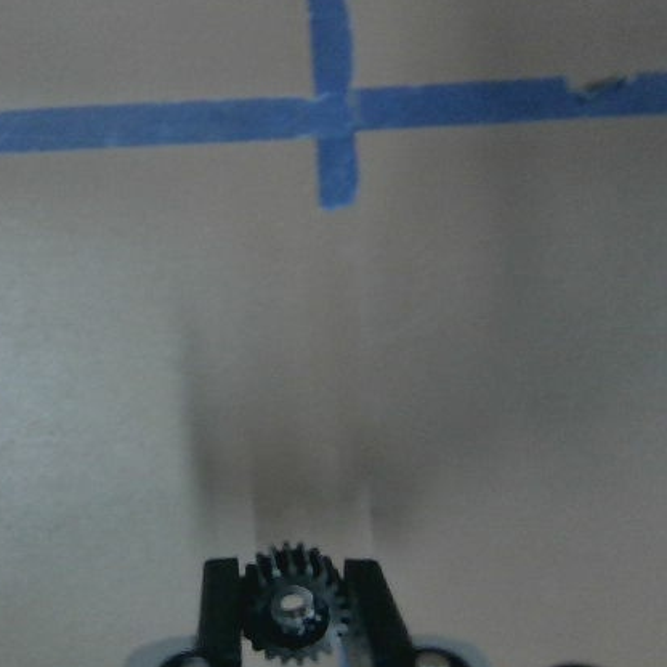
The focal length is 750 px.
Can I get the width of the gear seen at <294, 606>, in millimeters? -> 20 mm
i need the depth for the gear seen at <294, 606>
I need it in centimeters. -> 14.6 cm
